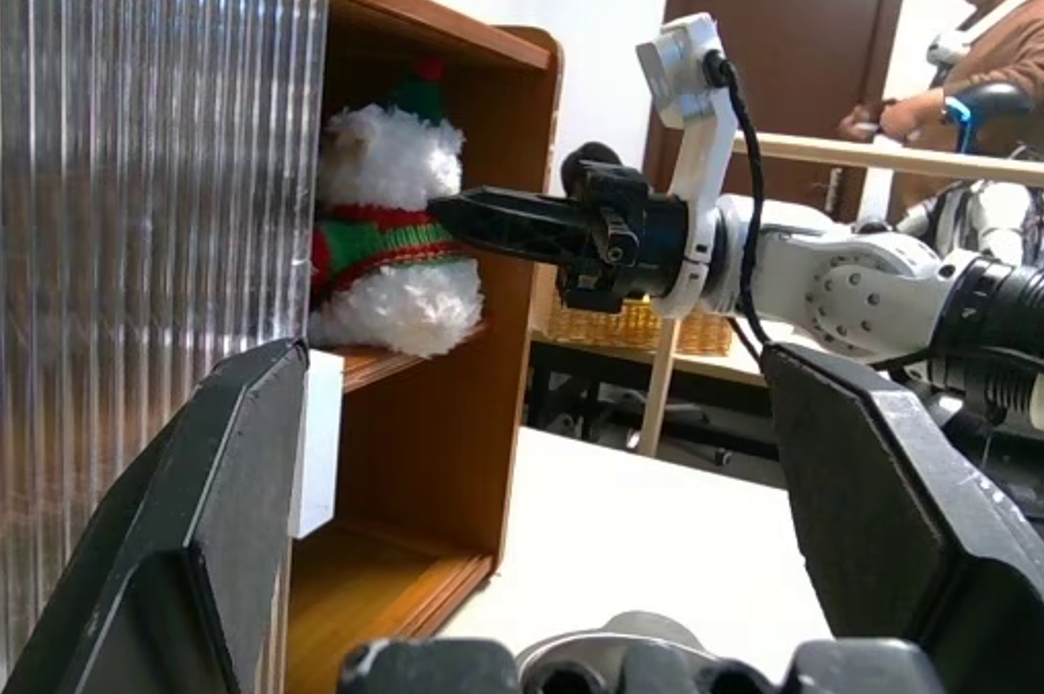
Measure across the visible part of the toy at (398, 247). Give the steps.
True size ≈ 14.4 cm
Edges: (394, 348), (406, 82)
Apparent size = √((406 - 394)² + (348 - 82)²) = 266 px
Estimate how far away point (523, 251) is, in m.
0.411
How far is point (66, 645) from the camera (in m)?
0.062
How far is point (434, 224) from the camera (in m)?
0.411
